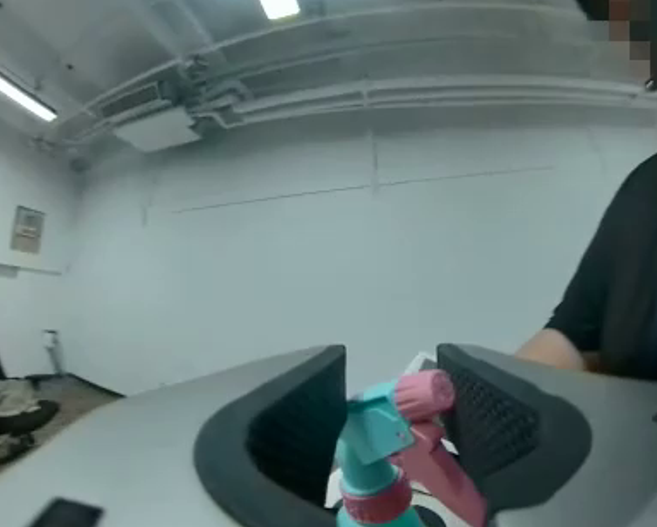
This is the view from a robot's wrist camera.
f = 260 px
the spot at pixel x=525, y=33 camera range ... 5.1 ft
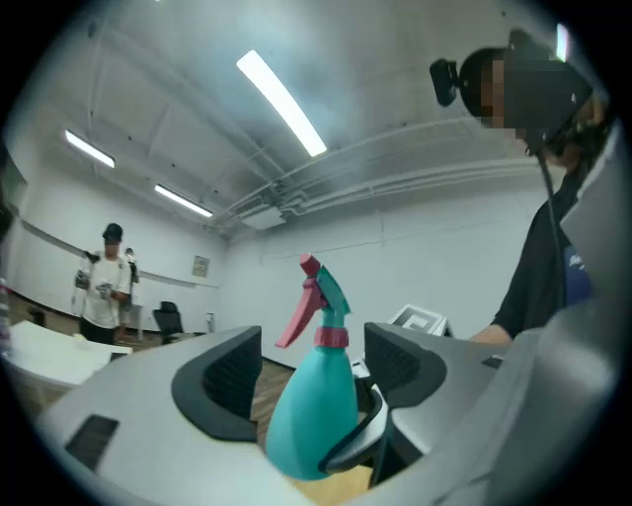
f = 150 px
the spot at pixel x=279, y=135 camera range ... 7.0 ft
